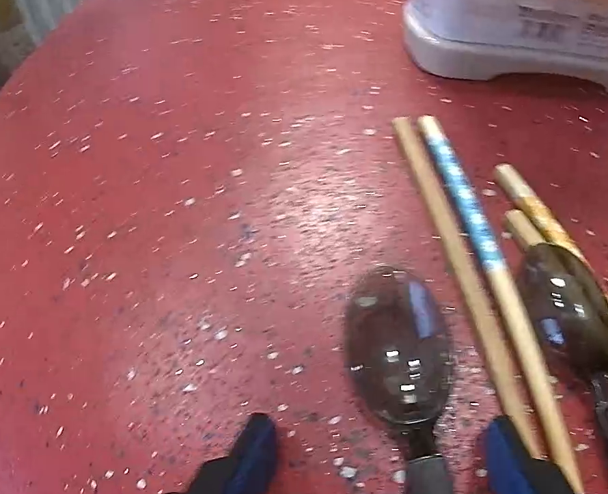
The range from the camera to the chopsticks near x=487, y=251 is 136 mm.
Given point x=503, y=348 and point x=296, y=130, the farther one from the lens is point x=296, y=130.
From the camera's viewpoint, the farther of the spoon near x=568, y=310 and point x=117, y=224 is point x=117, y=224.
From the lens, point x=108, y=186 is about 195 mm away.
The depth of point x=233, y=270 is 154 mm.
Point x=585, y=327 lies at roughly 111 mm from the camera.
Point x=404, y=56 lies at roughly 219 mm from the camera.
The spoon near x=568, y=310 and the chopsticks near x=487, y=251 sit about 35 mm from each other.
